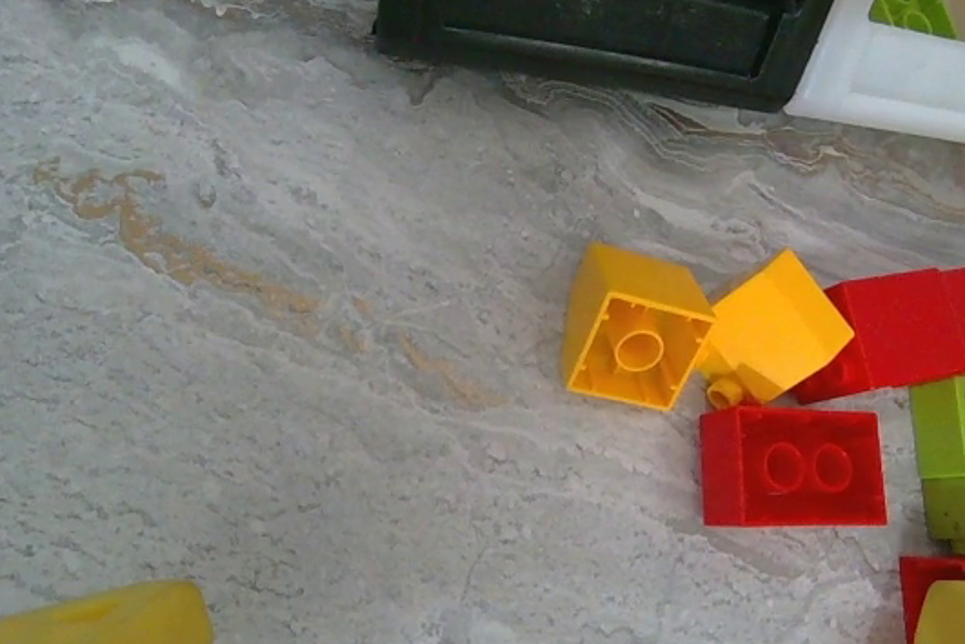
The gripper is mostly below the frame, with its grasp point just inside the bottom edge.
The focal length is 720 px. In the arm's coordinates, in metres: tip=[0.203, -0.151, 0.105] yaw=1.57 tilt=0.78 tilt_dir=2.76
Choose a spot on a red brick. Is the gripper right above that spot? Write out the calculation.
Red brick: at (793, 462)
Going straight down, the gripper lands at: (432, 586)
Offset right in the image ≈ 0.094 m
Offset up in the image ≈ 0.032 m
Image right, in the arm's axes = (cos(yaw), sin(yaw)) = (cos(1.57), sin(1.57)) = (0.001, 1.000)
Image up, in the arm's axes = (-sin(yaw), cos(yaw)) = (-1.000, 0.001)
Move = offset right * image right + offset up * image up = 0.094 * (0.001, 1.000) + 0.032 * (-1.000, 0.001) = (-0.032, 0.094) m
New position = tip + move = (0.203, -0.151) + (-0.032, 0.094) = (0.171, -0.057) m
Distance to move = sqrt((-0.032)^2 + 0.094^2) = 0.099 m
Lined up (within 0.02 m)? 0.099 >= 0.02, so no
